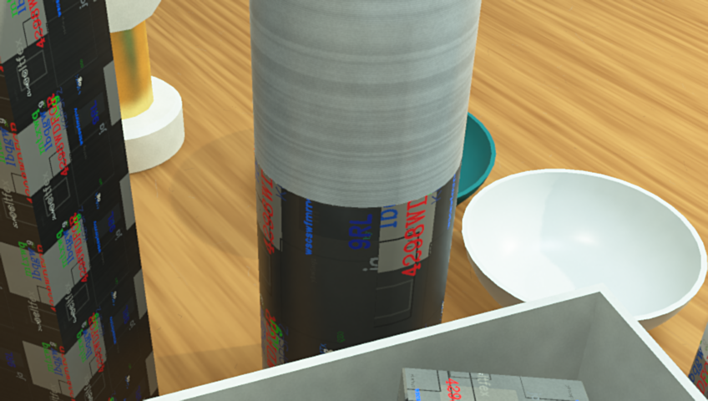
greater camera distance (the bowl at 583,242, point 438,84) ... The bowl at 583,242
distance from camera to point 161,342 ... 20.0 in
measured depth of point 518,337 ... 14.6 in
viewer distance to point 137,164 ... 24.7 in
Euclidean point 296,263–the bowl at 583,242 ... 10.1 in
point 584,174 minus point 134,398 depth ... 5.1 in
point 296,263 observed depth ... 15.1 in
